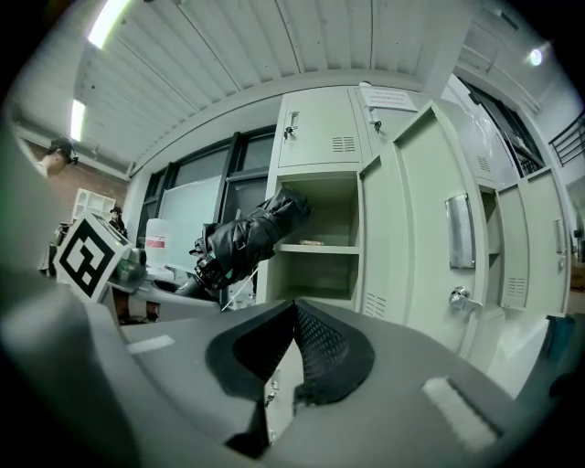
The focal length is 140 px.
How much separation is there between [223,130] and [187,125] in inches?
25.37

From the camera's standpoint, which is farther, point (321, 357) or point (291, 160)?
point (291, 160)

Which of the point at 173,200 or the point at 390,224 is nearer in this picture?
the point at 390,224

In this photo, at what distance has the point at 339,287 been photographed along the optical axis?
25.99 inches

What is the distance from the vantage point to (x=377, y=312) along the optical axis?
0.230 meters

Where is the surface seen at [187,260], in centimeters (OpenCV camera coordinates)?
(-141.0, 38.5, 154.9)

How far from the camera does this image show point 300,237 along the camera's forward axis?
0.761 metres

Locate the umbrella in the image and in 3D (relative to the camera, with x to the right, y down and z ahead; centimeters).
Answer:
(242,238), at (-6.6, 0.8, 17.1)

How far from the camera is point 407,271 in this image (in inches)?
6.85

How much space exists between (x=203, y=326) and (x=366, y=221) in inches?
14.19

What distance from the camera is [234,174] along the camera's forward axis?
4.558 feet

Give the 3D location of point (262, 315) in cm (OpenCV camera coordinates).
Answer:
(-2.0, 5.3, 7.9)

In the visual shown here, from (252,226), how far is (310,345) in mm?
150

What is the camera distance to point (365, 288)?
0.981 ft

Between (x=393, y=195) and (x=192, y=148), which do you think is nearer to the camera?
(x=393, y=195)

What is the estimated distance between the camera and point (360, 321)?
70 millimetres

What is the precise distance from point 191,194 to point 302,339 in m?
2.314

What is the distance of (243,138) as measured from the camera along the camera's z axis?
1567 millimetres

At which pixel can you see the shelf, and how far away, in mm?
(315, 249), 397 mm
